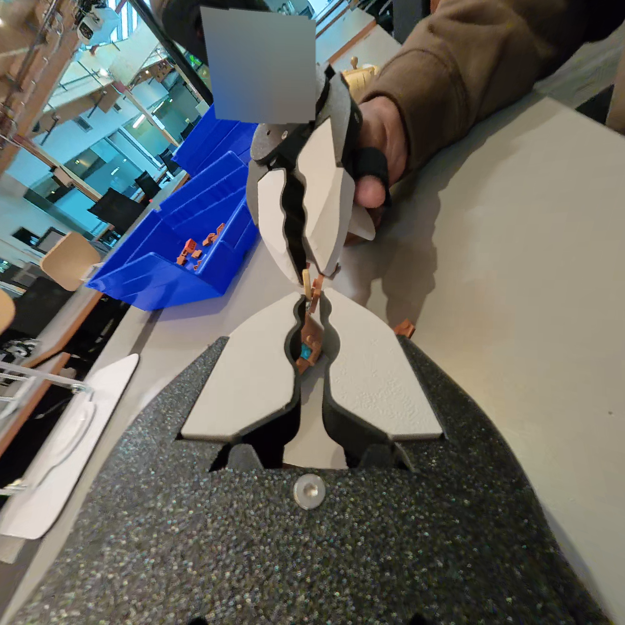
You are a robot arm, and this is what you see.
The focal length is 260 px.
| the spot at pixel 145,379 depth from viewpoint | 361mm. |
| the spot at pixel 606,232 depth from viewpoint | 144mm. |
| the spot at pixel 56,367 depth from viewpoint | 1291mm. |
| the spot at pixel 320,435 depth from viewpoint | 172mm. |
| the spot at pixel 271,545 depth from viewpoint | 43mm. |
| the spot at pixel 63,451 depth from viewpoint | 352mm. |
